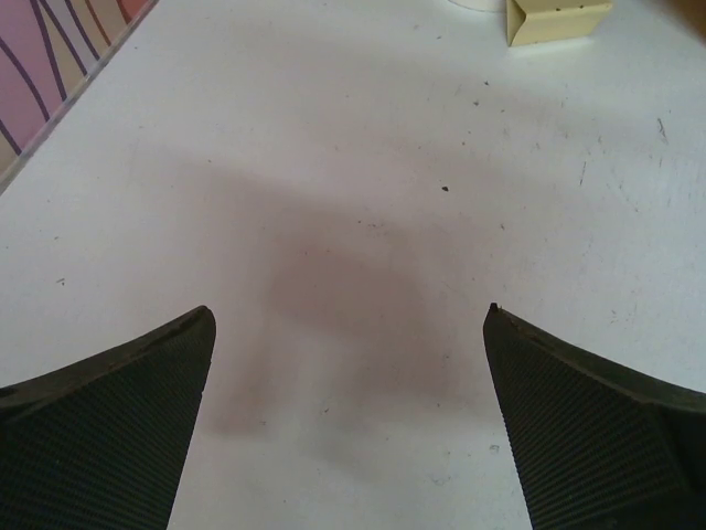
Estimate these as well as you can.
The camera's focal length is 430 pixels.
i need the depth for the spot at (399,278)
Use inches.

approx. 7.9 in

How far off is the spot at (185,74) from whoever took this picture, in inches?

approx. 9.7 in

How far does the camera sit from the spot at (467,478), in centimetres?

approx. 17.1 cm

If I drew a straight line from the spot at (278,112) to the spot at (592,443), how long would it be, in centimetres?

approx. 21.2 cm

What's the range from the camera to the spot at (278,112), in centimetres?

approx. 23.6 cm

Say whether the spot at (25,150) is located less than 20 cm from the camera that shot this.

no

